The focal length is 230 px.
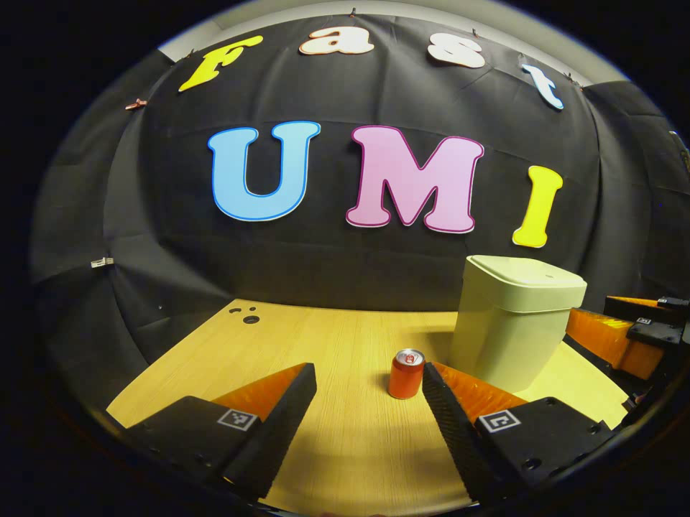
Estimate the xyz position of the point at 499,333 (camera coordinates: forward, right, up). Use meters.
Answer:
(0.257, 0.217, -0.121)

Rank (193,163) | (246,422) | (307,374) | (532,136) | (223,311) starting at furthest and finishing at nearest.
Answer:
(223,311)
(193,163)
(532,136)
(307,374)
(246,422)

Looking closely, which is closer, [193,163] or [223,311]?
[193,163]

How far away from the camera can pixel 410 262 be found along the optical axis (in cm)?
64.2

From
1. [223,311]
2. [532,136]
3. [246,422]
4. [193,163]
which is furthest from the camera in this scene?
[223,311]

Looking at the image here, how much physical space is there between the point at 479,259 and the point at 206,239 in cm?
75.4

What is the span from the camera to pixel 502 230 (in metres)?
0.55

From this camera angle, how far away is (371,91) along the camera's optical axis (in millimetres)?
471

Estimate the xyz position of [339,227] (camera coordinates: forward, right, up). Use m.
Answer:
(0.622, -0.016, 0.095)

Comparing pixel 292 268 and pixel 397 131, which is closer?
pixel 397 131

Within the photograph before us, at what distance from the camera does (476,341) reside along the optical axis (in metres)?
0.31

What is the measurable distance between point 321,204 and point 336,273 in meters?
0.23

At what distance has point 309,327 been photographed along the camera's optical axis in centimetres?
63.3

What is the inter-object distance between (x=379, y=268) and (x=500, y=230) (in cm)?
38.4

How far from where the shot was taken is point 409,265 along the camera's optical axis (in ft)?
2.12

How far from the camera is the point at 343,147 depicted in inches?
21.40

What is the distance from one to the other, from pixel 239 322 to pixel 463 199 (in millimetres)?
767

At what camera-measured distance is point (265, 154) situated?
555mm

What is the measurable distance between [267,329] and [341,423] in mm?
387

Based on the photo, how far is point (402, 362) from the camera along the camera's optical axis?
1.107 feet

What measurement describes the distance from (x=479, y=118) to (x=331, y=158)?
46.1 cm

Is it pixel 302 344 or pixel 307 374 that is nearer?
pixel 307 374

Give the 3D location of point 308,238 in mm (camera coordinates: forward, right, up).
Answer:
(642, -103, 63)
